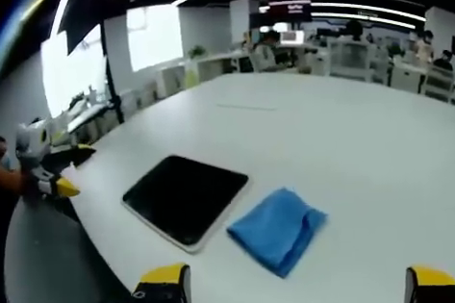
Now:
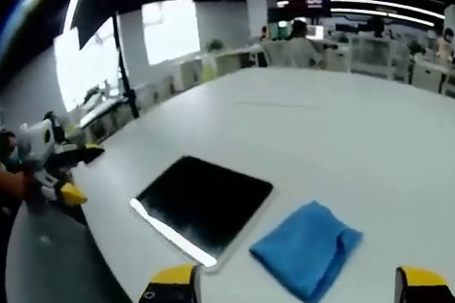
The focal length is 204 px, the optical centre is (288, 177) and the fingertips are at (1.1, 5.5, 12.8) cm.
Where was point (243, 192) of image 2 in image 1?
[222, 184]
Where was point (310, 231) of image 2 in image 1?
[279, 213]
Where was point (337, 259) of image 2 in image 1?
[303, 235]
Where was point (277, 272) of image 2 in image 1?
[250, 247]
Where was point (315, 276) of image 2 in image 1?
[283, 249]
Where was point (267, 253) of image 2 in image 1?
[242, 232]
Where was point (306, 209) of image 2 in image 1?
[276, 194]
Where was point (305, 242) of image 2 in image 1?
[275, 222]
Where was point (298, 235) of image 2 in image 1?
[269, 216]
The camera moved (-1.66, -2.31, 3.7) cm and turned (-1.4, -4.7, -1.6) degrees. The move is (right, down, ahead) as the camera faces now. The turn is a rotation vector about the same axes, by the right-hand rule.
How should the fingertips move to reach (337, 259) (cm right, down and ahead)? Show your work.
Same point in image 1: (303, 235)
Lens distortion: too large to triangulate
Depth by eye ~ 20.3 cm
Right of the camera ~ 5.2 cm
Down from the camera ~ 8.8 cm
From the fingertips = (right, down, depth) - fingertips = (5.2, 8.8, 20.3) - (1.1, 5.5, 12.8) = (4.1, 3.3, 7.5) cm
Between the fingers? no
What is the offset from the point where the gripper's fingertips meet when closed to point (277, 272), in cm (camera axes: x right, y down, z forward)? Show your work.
Same point in image 1: (250, 247)
Lens distortion: too large to triangulate
Depth by eye ~ 19.6 cm
Right of the camera ~ -1.2 cm
Down from the camera ~ 9.9 cm
From the fingertips = (right, down, depth) - fingertips = (-1.2, 9.9, 19.6) - (1.1, 5.5, 12.8) = (-2.3, 4.4, 6.8) cm
Between the fingers? no
